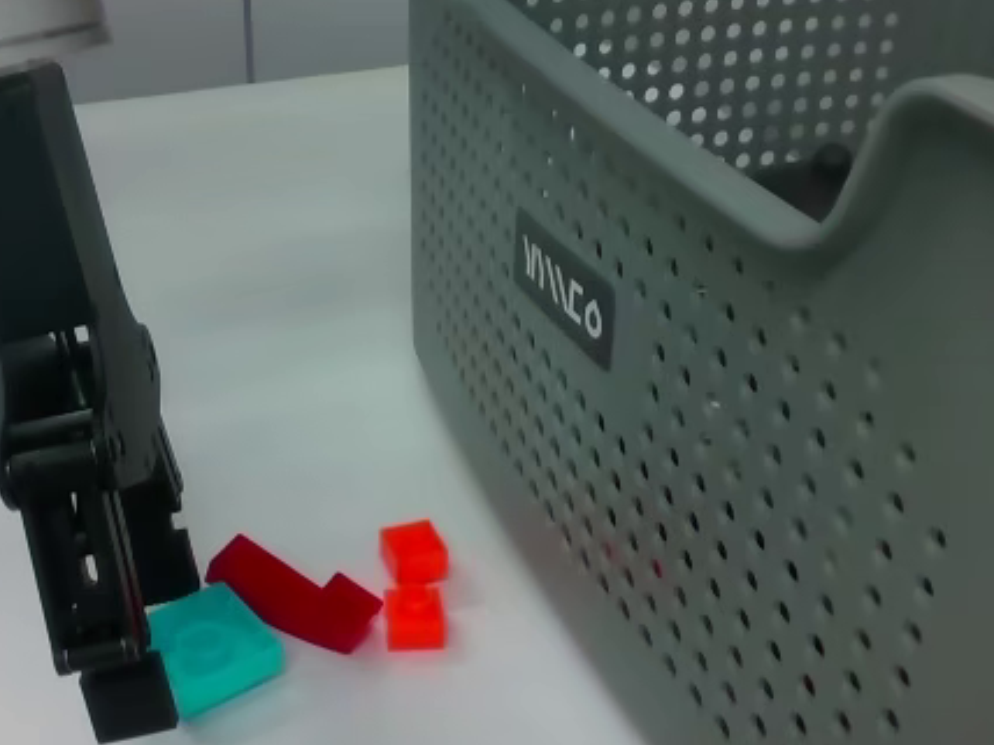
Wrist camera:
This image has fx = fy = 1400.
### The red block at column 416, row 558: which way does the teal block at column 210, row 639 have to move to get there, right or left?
Right

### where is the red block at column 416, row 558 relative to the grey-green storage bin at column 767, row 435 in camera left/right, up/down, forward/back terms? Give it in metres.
0.060 m left; 0.042 m down; 0.133 m forward

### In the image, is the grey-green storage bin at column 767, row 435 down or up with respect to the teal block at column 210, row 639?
Up

